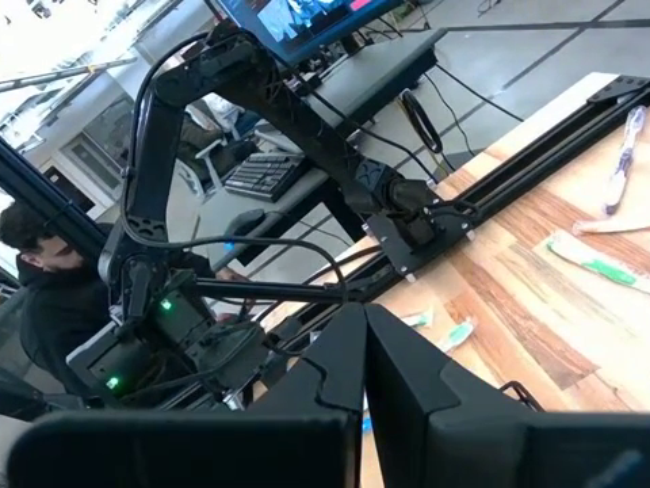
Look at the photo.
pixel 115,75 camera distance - 4.470 m
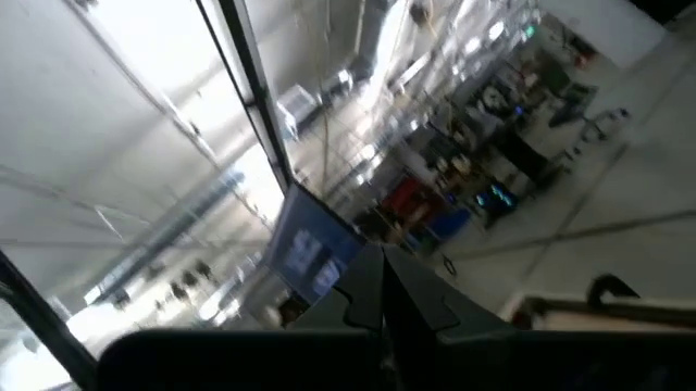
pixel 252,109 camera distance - 2.489 m
